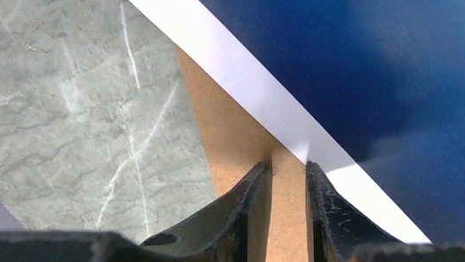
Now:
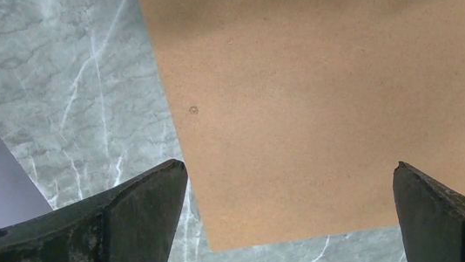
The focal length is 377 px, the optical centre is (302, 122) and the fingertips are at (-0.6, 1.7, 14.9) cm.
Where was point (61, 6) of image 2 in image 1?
[90, 100]
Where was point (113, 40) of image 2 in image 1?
[158, 141]
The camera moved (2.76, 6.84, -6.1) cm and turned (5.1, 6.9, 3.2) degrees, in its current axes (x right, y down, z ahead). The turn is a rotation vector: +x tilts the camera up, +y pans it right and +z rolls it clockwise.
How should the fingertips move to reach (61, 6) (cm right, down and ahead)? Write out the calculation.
Match in image 1: (90, 100)
Lens distortion: small
Without the rotation = (90, 100) rotated by (-5.1, -6.9, -3.2) degrees = (26, 147)
Shift in y = 147 - 6 = 141 px
Pixels from centre = 147 - 122 = 25 px
Depth = (focal length · move down - pixels from centre · move ahead) / shift = (377 · 6.84 - 25 · (-6.1)) / 141 = (2578.68 - (-152.5)) / 141 = 2731.18 / 141 = 19.4 cm
Right of the camera ≈ -12.6 cm
Down from the camera ≈ -6.1 cm
From the fingertips = (right, down, depth) - fingertips = (-12.6, -6.1, 19.4) - (-0.6, 1.7, 14.9) = (-12.0, -7.8, 4.5) cm
If I closed now, would that point be between the fingertips? no
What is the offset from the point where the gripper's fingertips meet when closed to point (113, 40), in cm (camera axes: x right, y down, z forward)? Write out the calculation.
Match in image 1: (158, 141)
Lens distortion: small
Without the rotation = (158, 141) rotated by (-5.1, -6.9, -3.2) degrees = (104, 187)
Shift in y = 187 - 40 = 147 px
Pixels from centre = 187 - 122 = 65 px
Depth = (focal length · move down - pixels from centre · move ahead) / shift = (377 · 6.84 - 65 · (-6.1)) / 147 = (2578.68 - (-396.5)) / 147 = 2975.18 / 147 = 20.2 cm
Right of the camera = (x - centre x) · depth / focal length = (113 - 302) · 20.2 / 377 = -10.1 cm
Down from the camera = (y - centre y) · depth / focal length = (40 - 122) · 20.2 / 377 = -4.4 cm
From the fingertips = (right, down, depth) - fingertips = (-10.1, -4.4, 20.2) - (-0.6, 1.7, 14.9) = (-9.5, -6.1, 5.3) cm
If I closed now, would that point be between the fingertips? no
